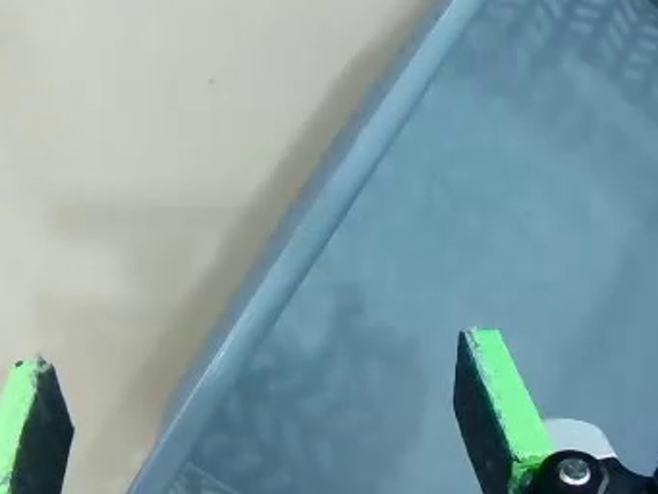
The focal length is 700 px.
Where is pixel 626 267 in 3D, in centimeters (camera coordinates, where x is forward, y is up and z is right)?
(28.4, -1.0, 12.8)

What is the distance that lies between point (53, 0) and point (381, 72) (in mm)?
129

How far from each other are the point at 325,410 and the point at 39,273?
113 millimetres

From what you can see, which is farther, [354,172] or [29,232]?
[29,232]

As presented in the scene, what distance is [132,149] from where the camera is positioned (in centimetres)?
24.3

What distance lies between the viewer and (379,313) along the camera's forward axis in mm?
258

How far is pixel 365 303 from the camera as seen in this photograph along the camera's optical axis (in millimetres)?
257

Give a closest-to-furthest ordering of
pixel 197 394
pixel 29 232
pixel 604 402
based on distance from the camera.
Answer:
pixel 197 394 → pixel 29 232 → pixel 604 402

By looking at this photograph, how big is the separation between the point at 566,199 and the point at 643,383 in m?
0.09

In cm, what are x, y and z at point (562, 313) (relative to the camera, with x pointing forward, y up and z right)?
(27.6, -2.8, 9.5)

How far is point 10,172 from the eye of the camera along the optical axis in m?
0.23

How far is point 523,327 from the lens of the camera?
0.893 feet

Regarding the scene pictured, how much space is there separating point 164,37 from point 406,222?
0.372ft

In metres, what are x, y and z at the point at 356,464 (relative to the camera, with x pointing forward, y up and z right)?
(0.255, -0.082, 0.009)

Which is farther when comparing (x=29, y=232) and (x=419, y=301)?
(x=419, y=301)

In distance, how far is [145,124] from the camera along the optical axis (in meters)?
0.24

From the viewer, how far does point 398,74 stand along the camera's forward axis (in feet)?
0.46

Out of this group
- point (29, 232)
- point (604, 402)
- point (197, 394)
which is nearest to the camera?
point (197, 394)

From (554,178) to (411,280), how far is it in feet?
0.25

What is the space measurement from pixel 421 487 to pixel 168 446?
162mm

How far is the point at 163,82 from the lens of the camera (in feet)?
0.81

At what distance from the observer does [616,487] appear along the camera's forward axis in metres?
0.10
